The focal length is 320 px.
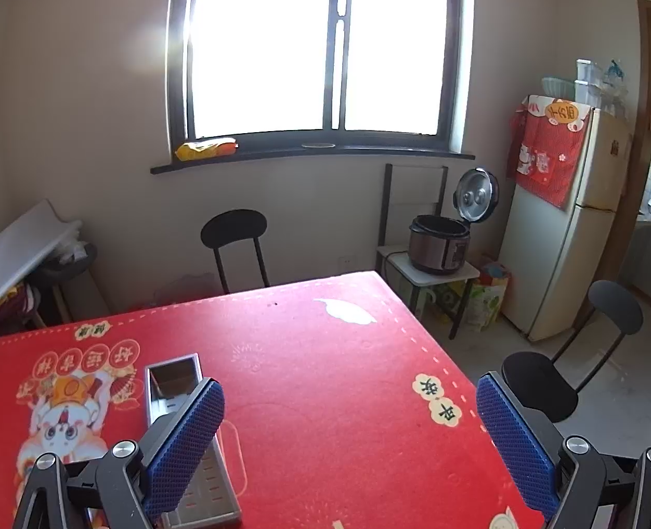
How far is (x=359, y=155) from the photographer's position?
139.6 centimetres

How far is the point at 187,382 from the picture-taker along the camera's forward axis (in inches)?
18.88

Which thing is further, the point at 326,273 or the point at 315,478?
the point at 326,273

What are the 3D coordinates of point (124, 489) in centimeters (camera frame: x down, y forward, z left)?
(5.0, 5.0, 4.8)

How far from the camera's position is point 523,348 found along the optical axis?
1543 mm

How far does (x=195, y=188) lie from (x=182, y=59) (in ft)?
1.875

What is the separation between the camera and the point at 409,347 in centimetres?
56.4

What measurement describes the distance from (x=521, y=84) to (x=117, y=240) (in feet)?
7.306

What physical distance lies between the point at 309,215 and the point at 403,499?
1268 millimetres

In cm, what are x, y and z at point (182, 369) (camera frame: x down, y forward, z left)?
(16.8, 47.9, 24.1)

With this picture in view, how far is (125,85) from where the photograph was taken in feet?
3.123

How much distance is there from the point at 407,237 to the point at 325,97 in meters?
0.847

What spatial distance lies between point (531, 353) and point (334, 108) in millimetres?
1320

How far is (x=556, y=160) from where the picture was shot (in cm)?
125.3

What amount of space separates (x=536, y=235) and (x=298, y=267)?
4.213 ft

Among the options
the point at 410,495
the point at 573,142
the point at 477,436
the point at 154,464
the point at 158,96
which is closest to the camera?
the point at 154,464

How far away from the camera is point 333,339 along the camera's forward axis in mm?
585

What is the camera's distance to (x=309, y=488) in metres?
0.330

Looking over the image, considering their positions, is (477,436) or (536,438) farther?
(477,436)

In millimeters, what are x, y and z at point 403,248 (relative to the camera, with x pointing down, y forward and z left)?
(-84, 1628, -399)

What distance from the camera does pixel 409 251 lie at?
58.28 inches

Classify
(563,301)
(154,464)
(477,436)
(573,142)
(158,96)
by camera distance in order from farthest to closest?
(563,301) → (573,142) → (158,96) → (477,436) → (154,464)

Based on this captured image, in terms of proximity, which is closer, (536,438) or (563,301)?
(536,438)
